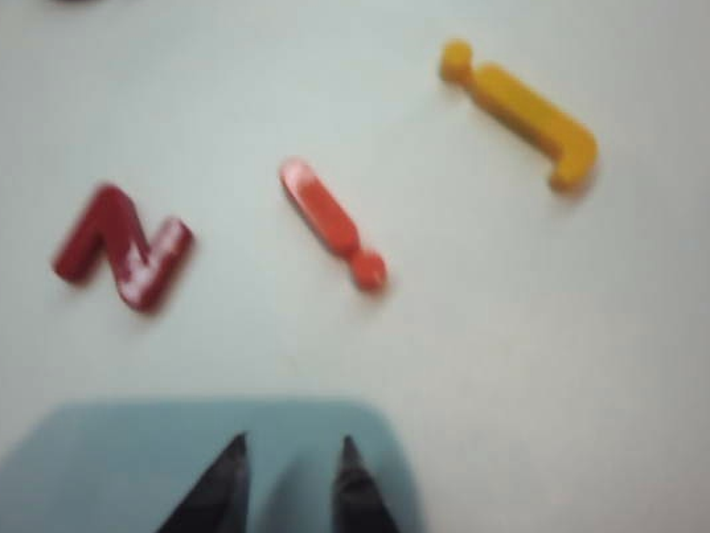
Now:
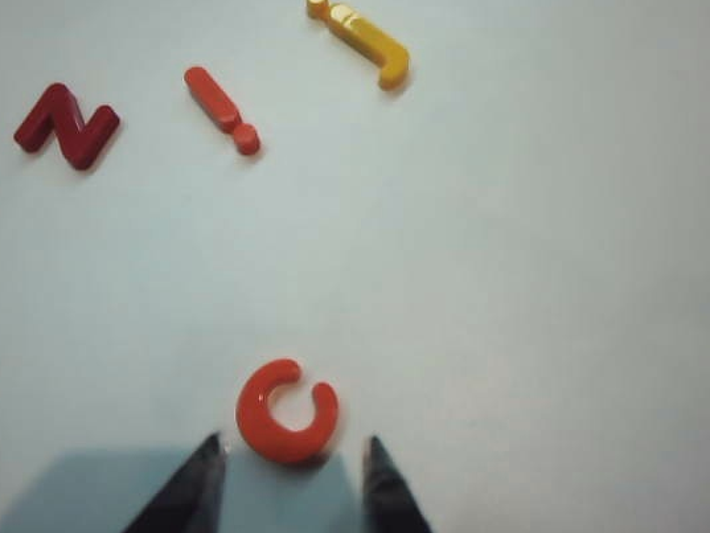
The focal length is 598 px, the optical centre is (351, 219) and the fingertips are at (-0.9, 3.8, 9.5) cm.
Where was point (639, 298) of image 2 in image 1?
out of view
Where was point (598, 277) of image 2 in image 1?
out of view
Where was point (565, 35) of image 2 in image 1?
out of view
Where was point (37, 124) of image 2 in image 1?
[81, 245]
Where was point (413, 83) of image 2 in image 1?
[599, 182]
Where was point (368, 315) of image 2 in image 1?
out of view
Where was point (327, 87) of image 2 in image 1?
[475, 187]
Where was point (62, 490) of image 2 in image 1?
out of view
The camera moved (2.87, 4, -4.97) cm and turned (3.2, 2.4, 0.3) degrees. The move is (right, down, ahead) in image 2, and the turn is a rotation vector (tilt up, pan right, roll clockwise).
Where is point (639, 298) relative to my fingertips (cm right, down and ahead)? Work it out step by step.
Match in image 1: out of view, so can't triangulate
Depth ~ 15.5 cm
Right of the camera = (x - centre x) * depth / focal length = (639 - 351) * 15.5 / 598 = 7.5 cm
Down from the camera = (y - centre y) * depth / focal length = (298 - 219) * 15.5 / 598 = 2.0 cm
Offset = (right, down, depth) - fingertips = (7.5, 2.0, 15.5) - (-0.9, 3.8, 9.5) = (8.4, -1.8, 6.0) cm
Between the fingers? no
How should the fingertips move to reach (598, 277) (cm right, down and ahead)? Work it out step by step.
Match in image 1: out of view, so can't triangulate
Depth ~ 15.7 cm
Right of the camera = (x - centre x) * depth / focal length = (598 - 351) * 15.7 / 598 = 6.5 cm
Down from the camera = (y - centre y) * depth / focal length = (277 - 219) * 15.7 / 598 = 1.5 cm
Offset = (right, down, depth) - fingertips = (6.5, 1.5, 15.7) - (-0.9, 3.8, 9.5) = (7.4, -2.3, 6.2) cm
Between the fingers? no
